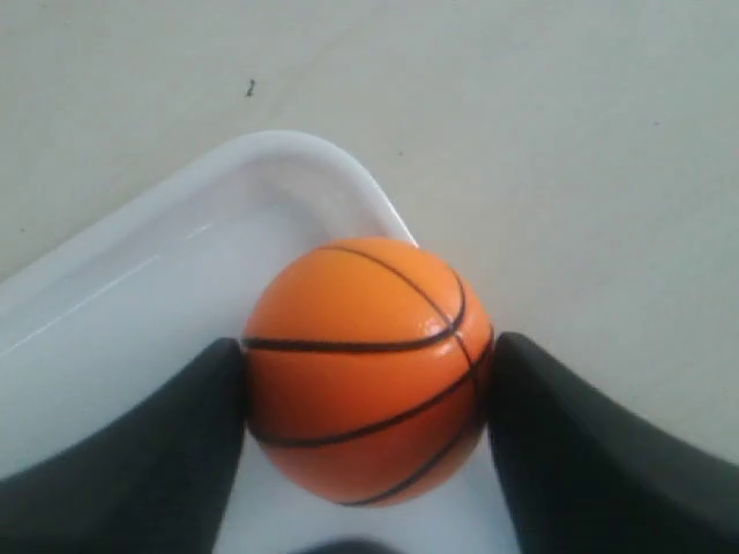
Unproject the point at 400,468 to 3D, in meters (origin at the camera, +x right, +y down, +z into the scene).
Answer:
(0.006, 0.040, 0.106)

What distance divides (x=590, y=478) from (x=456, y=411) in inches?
1.35

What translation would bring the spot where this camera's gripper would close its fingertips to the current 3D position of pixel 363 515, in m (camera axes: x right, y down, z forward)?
(-0.003, 0.044, 0.044)

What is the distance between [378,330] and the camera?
0.105m

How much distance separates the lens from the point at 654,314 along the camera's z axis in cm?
16.5

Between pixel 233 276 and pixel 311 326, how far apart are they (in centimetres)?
6.2

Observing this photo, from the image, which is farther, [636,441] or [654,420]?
[654,420]

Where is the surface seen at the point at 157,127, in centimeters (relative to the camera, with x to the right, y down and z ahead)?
(-6.0, -3.5, 16.3)

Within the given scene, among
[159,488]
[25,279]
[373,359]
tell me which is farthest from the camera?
[25,279]

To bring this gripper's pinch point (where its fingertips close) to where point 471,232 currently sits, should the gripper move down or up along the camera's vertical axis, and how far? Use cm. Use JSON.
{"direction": "up", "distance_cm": 3.7}

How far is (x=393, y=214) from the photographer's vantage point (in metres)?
0.163

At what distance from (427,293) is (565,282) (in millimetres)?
71

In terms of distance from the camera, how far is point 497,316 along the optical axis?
164 mm

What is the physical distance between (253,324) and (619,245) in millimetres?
108

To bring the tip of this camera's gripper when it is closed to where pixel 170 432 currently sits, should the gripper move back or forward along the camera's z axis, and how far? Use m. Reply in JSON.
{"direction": "back", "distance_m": 0.042}

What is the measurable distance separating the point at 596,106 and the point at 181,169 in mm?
119

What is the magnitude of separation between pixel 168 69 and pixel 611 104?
12.7 cm

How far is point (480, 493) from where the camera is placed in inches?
6.44

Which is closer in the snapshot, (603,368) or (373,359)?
(373,359)

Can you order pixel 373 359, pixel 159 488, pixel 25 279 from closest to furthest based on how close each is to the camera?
pixel 159 488 → pixel 373 359 → pixel 25 279

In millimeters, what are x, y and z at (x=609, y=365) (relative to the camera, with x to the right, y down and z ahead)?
(70, 33, 165)

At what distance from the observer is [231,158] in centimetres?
16.2

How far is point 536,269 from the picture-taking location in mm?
164

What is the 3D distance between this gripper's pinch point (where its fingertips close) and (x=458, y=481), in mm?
61

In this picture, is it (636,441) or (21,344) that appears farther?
(21,344)

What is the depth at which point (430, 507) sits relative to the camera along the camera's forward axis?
164 millimetres

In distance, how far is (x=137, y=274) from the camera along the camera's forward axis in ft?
0.534
